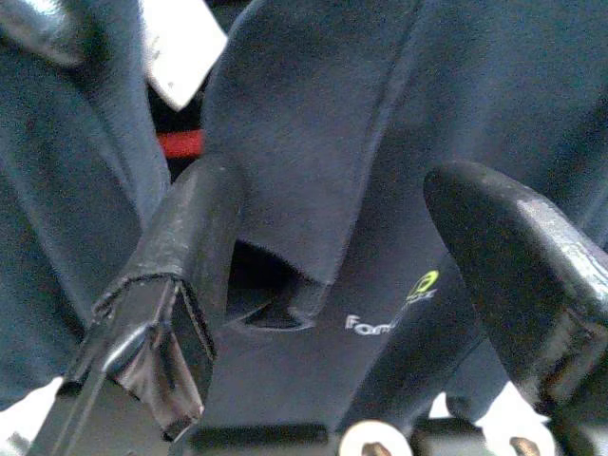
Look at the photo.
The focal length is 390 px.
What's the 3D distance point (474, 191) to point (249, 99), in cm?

5.8 cm

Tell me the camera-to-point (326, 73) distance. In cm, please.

11.1 cm

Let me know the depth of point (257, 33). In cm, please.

9.4 cm

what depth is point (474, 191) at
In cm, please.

8.1 cm

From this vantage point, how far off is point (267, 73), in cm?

9.7 cm

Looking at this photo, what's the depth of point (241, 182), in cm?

9.3 cm

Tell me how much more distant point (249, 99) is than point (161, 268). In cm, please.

3.7 cm

